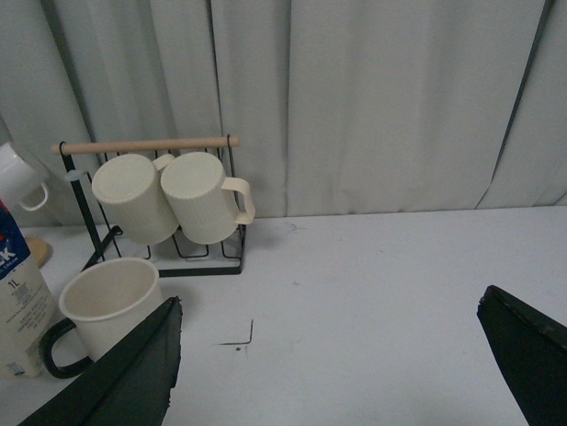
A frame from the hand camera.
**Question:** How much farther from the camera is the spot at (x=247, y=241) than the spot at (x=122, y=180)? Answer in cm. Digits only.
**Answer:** 16.4

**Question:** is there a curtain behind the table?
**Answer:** Yes, a pale one

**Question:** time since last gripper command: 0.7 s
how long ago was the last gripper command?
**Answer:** The last gripper command was 0.7 s ago.

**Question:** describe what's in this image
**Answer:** A white tabletop with two cream mugs on a black rack, a white mug with a black handle and a carton at the left, a pale curtain behind, and dark gripper fingers at the lower edges.

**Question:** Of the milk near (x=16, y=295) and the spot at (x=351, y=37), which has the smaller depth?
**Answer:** milk near (x=16, y=295)

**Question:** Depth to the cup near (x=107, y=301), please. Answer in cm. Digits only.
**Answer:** 41.3

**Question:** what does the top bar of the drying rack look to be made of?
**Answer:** Wood, by the look of it

